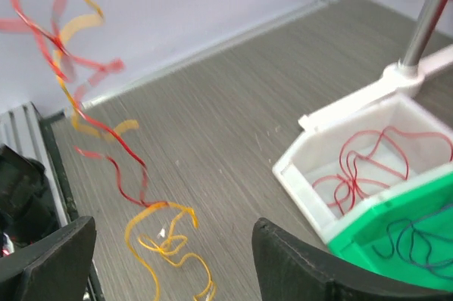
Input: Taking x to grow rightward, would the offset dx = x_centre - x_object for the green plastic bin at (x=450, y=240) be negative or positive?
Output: negative
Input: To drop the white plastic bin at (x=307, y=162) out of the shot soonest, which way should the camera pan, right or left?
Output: left
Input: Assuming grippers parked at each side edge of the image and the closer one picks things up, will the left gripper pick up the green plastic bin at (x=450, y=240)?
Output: no
